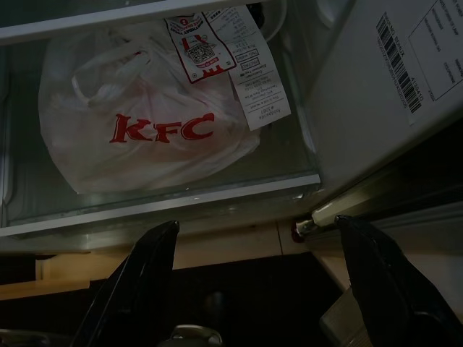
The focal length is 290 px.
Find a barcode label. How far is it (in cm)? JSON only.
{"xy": [406, 58], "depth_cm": 16.0}
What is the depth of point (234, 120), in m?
0.322
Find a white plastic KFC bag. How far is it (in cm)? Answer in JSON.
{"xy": [145, 123], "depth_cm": 30.4}
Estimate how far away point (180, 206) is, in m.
0.376
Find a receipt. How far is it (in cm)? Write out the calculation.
Location: (239, 65)
Endpoints: (229, 72), (272, 56)
Size in pixels = √((272 - 229)² + (72 - 56)²) = 46 px
True size ≈ 5.1 cm
Depth = focal length · true size / size in pixels = 290 · 5.1 / 46 = 32.2 cm
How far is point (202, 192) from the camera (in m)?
0.378
